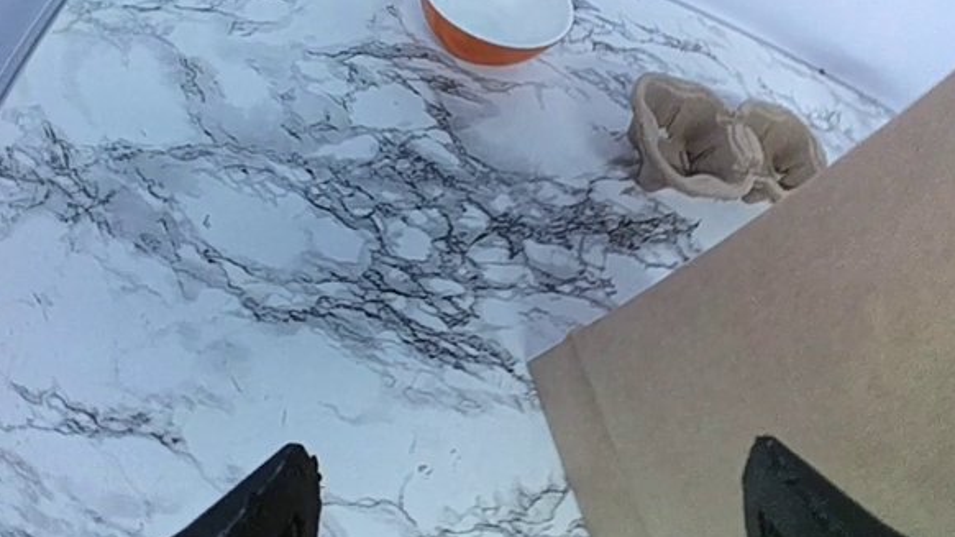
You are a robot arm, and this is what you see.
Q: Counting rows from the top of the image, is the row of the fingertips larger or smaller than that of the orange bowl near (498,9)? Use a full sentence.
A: The row number is larger for the fingertips.
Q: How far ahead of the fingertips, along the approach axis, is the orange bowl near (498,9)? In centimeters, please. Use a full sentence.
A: The forward offset of the orange bowl near (498,9) from the gripper's fingertips along the gripper's pointing direction is 37.6 cm.
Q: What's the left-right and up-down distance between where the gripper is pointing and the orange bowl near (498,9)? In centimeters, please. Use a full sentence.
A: For the TCP to aim directly at the orange bowl near (498,9), the required in-plane correction is 2.3 cm to the left and 4.0 cm up.
